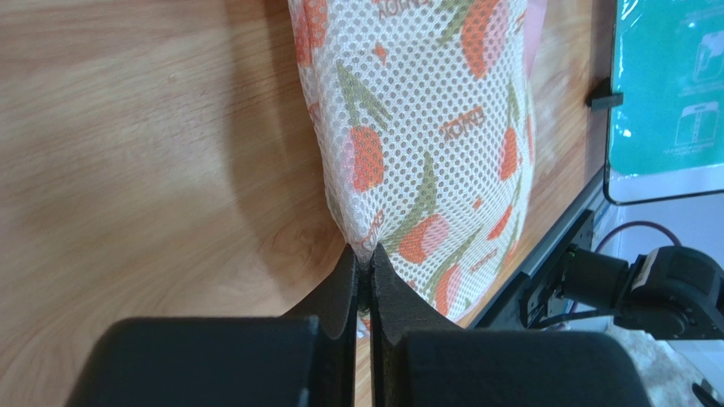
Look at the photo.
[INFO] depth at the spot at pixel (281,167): 16 cm
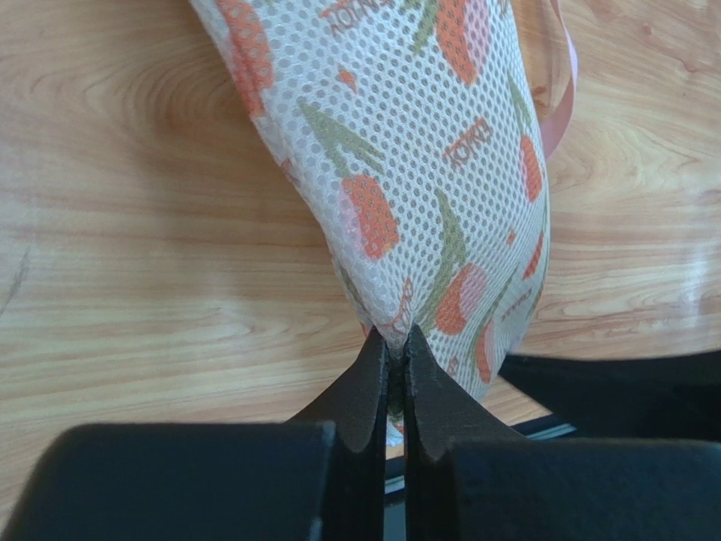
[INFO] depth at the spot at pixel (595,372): 19 cm
